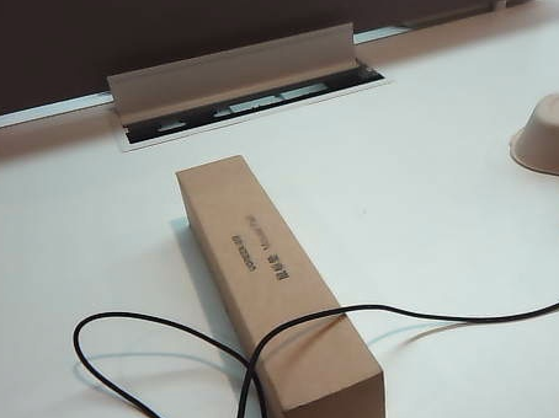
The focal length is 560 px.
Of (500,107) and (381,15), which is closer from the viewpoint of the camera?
(500,107)

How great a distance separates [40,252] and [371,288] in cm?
32.7

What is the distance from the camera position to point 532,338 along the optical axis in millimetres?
420

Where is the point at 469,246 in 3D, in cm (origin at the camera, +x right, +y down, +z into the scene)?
(17.7, 3.5, 51.1)

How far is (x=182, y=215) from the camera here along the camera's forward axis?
0.592 m

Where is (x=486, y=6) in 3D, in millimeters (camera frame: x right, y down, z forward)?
(368, -359, 989)

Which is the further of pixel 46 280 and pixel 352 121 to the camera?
pixel 352 121

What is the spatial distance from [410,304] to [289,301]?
12.8 cm

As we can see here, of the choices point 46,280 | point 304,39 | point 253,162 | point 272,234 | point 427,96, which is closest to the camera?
point 272,234

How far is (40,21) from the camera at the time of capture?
72.1 centimetres

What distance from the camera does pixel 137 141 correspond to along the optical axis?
0.729m

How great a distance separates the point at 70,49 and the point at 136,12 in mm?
97

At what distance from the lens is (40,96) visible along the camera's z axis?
778 millimetres

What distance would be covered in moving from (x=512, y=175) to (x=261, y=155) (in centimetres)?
28.7

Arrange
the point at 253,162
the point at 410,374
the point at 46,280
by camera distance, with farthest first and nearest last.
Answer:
the point at 253,162 → the point at 46,280 → the point at 410,374

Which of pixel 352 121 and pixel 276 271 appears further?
pixel 352 121

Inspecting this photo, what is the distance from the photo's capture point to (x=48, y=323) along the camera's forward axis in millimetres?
485

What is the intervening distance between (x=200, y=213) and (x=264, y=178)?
0.167m

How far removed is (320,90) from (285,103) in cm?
6.3

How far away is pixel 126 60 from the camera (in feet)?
2.590

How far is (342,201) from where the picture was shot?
1.922 ft

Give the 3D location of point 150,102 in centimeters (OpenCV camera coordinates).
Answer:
(-17.9, -14.9, 79.9)

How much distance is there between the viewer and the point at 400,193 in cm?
58.8
